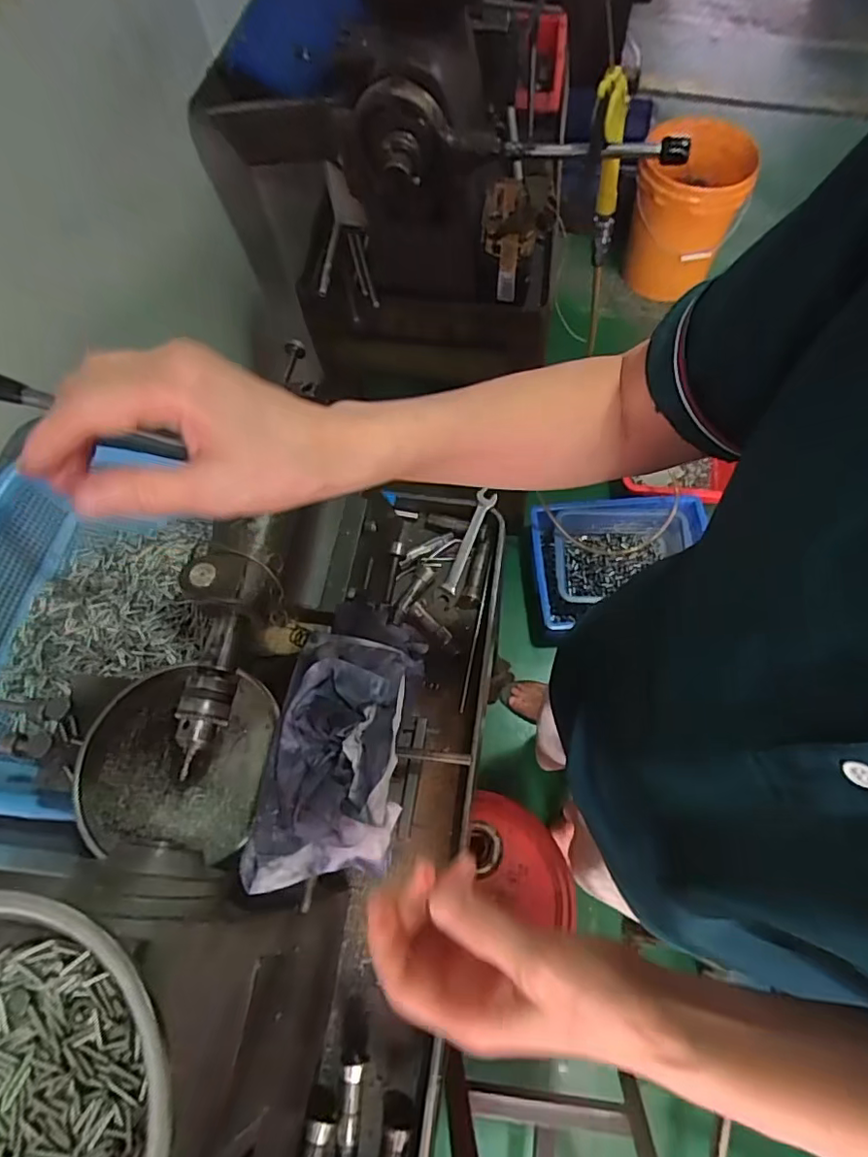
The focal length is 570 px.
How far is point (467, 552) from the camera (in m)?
0.658
